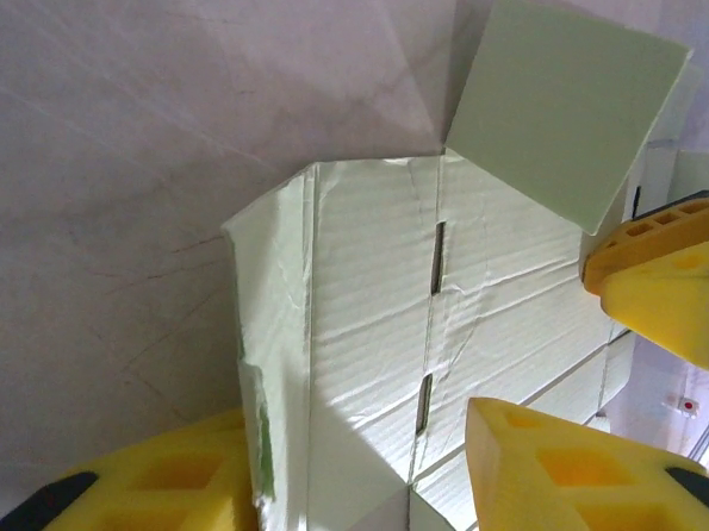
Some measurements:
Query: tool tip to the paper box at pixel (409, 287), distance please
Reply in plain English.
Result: The distance separating the paper box at pixel (409, 287) from the fingertips is 3.8 centimetres.
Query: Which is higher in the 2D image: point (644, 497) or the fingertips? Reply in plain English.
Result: In the 2D image, the fingertips appear higher than point (644, 497).
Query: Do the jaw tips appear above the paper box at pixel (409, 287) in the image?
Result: No.
